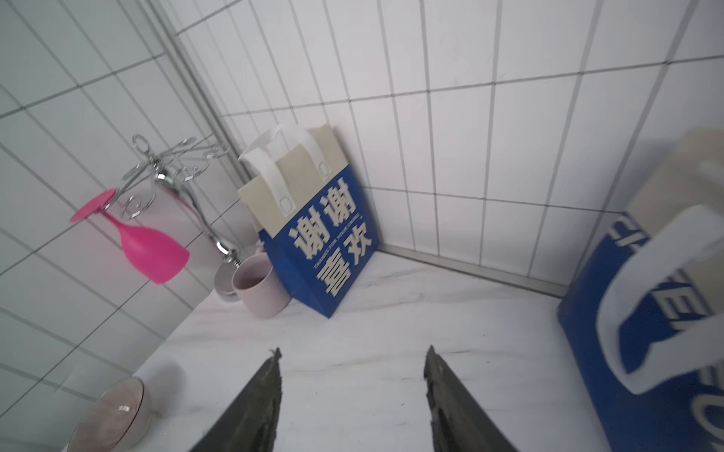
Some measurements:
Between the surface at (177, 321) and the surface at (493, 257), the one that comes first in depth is the surface at (493, 257).
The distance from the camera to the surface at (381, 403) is 14 inches.
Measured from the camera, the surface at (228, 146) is 25 inches away.
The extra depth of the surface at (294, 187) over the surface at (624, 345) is 6 inches.
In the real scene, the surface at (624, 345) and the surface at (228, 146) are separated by 30 inches, point to point.
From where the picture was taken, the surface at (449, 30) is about 11 inches away.
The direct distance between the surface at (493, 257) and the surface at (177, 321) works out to 29 inches.
